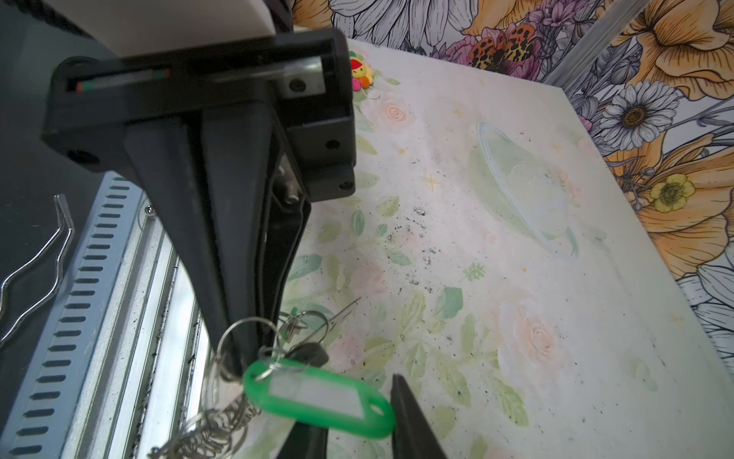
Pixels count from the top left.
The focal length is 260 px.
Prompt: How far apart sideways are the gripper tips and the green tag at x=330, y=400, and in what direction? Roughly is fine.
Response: For the green tag at x=330, y=400: 1 centimeter to the left.

